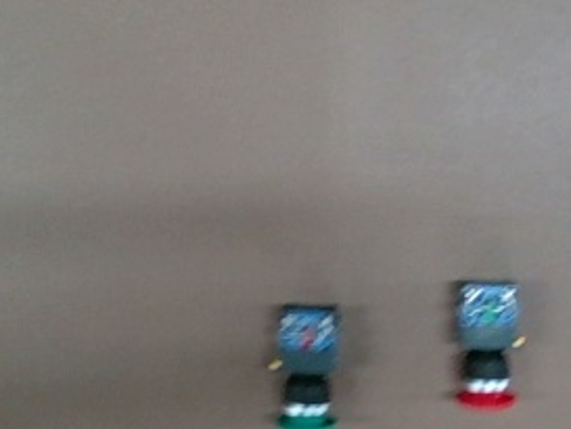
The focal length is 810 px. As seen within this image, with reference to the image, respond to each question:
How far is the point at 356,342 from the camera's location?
51.1 centimetres

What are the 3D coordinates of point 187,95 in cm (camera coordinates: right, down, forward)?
(-5.7, -7.1, 51.3)

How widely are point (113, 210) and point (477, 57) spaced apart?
24.2 cm

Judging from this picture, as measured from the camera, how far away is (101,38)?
0.518 metres

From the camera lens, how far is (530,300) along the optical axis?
491mm

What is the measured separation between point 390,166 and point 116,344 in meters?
0.210

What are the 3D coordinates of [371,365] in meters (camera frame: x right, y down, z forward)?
(0.055, 0.096, 0.510)

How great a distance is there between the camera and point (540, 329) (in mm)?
492

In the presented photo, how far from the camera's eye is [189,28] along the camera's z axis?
50.9 centimetres

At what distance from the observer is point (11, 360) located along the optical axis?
0.547 meters

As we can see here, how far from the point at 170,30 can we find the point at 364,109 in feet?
0.409

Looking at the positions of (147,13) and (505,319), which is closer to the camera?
(505,319)

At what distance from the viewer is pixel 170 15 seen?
510 millimetres

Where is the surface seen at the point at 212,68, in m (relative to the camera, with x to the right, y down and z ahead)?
(-0.042, -0.087, 0.509)

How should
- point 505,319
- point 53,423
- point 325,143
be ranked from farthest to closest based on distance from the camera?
point 53,423
point 325,143
point 505,319

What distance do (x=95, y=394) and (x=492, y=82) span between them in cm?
32.1

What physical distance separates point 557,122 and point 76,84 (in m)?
0.292

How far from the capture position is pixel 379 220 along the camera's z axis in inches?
19.74

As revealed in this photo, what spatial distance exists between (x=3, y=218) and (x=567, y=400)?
1.234ft

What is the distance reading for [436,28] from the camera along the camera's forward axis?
0.486 m

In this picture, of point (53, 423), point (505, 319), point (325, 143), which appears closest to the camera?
point (505, 319)

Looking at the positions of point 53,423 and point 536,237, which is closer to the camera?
point 536,237
